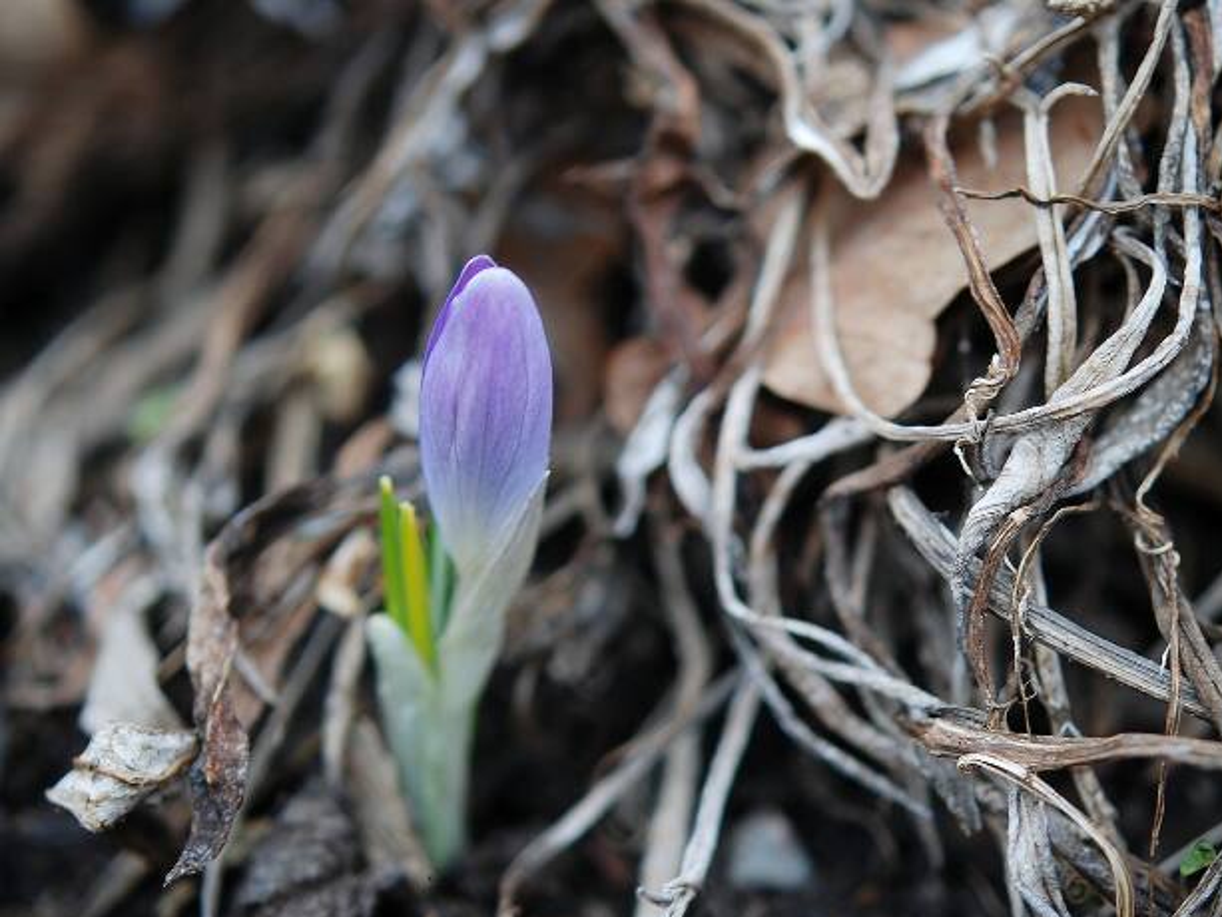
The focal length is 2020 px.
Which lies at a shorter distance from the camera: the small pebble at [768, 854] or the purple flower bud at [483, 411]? The purple flower bud
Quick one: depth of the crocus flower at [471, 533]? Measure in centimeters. 20.6 centimeters
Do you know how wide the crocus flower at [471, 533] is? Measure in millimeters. 15 millimeters
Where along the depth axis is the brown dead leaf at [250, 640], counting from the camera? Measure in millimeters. 221 millimeters
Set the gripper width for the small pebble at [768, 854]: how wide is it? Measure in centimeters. 0.9 centimeters
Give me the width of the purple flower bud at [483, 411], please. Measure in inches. 0.5 inches
